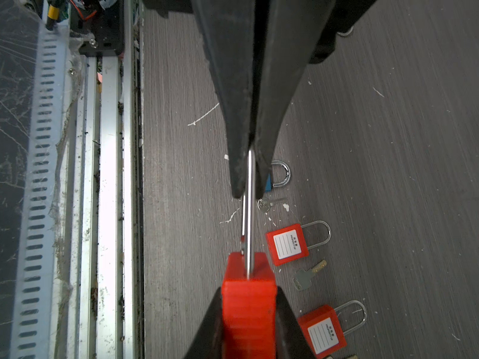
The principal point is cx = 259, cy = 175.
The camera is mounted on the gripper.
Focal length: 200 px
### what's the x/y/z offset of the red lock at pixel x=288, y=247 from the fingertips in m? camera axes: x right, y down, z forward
(0.051, 0.028, 0.157)

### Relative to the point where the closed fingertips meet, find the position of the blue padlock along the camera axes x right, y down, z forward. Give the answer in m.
(0.042, -0.045, 0.185)

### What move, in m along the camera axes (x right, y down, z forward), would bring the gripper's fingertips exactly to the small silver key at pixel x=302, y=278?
(0.071, 0.069, 0.168)

